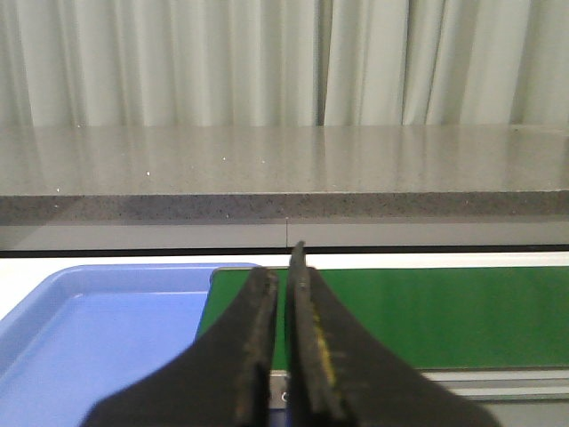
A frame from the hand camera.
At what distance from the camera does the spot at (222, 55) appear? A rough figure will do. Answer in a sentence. From the lens, the spot at (222, 55) is about 113 cm away.
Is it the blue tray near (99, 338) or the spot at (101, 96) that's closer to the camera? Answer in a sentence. Checking the blue tray near (99, 338) against the spot at (101, 96), the one with less depth is the blue tray near (99, 338).
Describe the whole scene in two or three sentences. A blue tray-like object and a dark green rectangular surface with a pale metallic-looking edge sit side by side on a white surface. A blurry dark shape, probably part of the gripper, reaches up from the bottom centre. Behind them is a speckled grey-beige counter with pale curtains hanging beyond it.
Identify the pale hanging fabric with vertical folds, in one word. Curtain
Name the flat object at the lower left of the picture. A blue tray
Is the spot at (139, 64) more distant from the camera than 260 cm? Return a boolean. false
